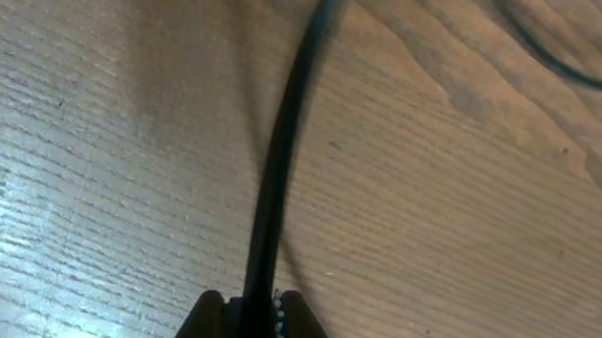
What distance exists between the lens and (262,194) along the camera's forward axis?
7.78 inches

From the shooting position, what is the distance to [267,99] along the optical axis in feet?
0.619

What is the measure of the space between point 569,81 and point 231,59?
0.150 metres

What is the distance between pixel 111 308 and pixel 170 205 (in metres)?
0.045

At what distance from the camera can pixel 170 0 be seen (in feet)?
0.552

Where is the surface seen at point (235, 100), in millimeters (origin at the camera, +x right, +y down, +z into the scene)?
(-24, -25, 185)

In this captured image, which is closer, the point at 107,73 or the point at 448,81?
the point at 107,73

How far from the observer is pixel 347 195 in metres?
0.210

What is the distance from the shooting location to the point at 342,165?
0.206m

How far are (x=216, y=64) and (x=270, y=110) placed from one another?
0.087 feet

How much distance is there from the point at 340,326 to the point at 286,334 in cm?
15.2

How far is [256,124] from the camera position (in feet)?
0.622

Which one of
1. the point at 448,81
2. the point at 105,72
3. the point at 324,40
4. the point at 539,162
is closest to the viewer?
the point at 105,72

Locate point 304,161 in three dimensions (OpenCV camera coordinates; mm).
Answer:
(1, -3, 200)

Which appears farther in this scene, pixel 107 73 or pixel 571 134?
pixel 571 134

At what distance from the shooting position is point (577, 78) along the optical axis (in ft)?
0.766

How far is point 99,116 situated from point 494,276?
18.7 centimetres

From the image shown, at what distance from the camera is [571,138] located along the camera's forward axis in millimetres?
241

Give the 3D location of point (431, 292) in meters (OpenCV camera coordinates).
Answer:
(0.056, 0.054, 0.237)

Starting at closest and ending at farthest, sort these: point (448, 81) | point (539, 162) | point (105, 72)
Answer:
point (105, 72) → point (448, 81) → point (539, 162)

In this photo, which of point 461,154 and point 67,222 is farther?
point 461,154

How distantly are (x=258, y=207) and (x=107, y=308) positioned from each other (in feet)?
0.222

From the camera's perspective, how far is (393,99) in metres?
0.206
